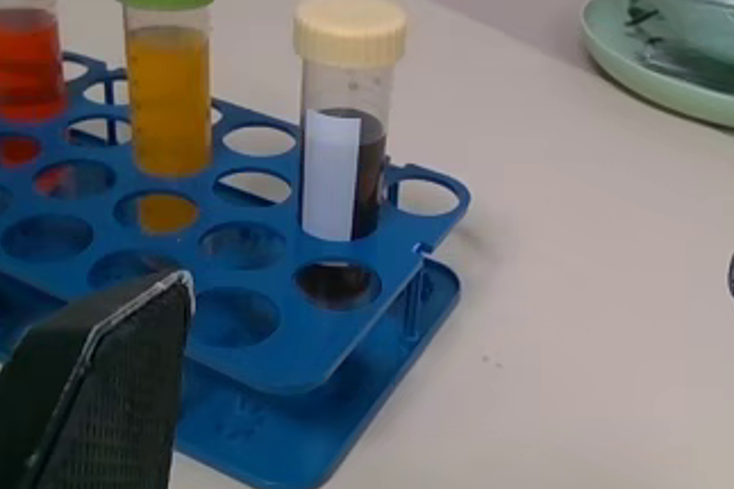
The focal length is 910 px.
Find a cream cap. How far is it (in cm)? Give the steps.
Location: (342, 30)
Endpoints: (294, 30), (405, 30)
Size in the image = 405 - 294 = 111 px
True size: about 3.4 cm
Depth = focal length * true size / size in the image = 910 * 3.4 / 111 = 27.9 cm
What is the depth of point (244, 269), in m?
0.280
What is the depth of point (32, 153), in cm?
33.6
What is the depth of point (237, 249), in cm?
30.2
